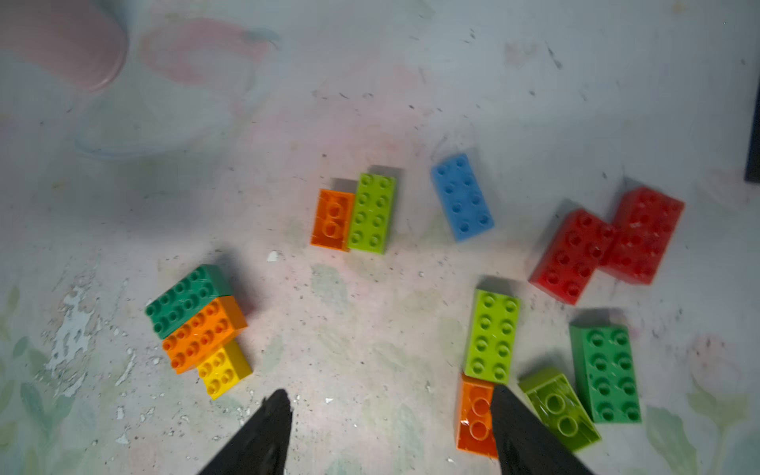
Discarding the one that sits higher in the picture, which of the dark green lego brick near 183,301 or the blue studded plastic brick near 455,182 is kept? The dark green lego brick
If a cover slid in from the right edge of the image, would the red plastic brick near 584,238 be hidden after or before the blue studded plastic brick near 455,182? Before
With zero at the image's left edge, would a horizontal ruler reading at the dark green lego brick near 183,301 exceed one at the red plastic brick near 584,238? No
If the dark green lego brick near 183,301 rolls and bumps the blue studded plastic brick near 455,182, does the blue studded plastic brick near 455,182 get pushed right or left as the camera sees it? Right
